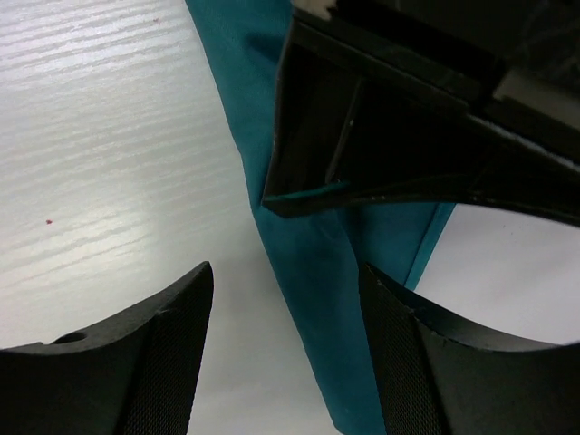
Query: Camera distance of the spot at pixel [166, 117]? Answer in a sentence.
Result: The distance from the camera to the spot at pixel [166, 117] is 153mm.
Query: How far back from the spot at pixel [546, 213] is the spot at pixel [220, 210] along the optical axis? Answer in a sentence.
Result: Relative to the camera, the spot at pixel [220, 210] is deeper than the spot at pixel [546, 213] by 83mm.
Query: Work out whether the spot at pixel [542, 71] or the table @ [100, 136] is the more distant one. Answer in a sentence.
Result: When the spot at pixel [542, 71] and the table @ [100, 136] are compared by camera distance, the farther is the table @ [100, 136].
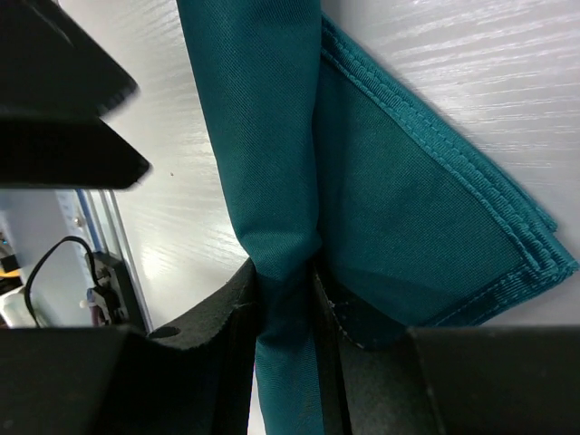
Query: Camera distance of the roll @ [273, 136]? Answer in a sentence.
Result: The distance from the camera to the roll @ [273, 136] is 112mm.
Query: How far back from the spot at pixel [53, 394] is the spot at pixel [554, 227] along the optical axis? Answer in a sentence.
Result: Relative to the camera, the spot at pixel [554, 227] is deeper than the spot at pixel [53, 394] by 59mm.
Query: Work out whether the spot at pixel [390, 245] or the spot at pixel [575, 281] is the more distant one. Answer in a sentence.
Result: When the spot at pixel [390, 245] and the spot at pixel [575, 281] are compared by camera distance, the farther is the spot at pixel [390, 245].
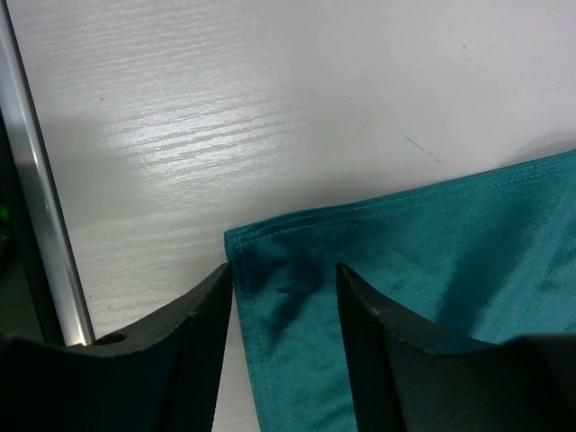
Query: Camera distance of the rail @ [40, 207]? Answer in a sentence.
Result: The distance from the camera to the rail @ [40, 207] is 138mm.
